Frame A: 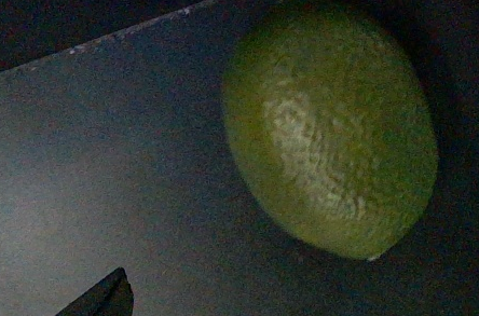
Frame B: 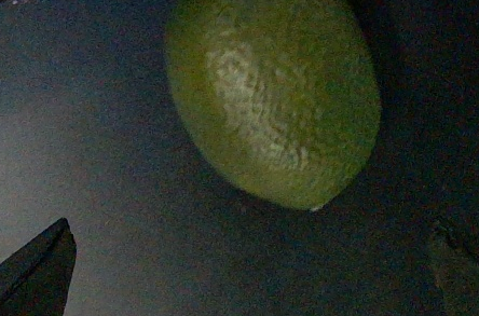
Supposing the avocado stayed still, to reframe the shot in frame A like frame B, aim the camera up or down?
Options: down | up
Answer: down
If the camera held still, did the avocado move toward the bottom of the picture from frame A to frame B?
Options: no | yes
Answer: no
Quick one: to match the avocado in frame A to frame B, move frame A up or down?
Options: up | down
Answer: up
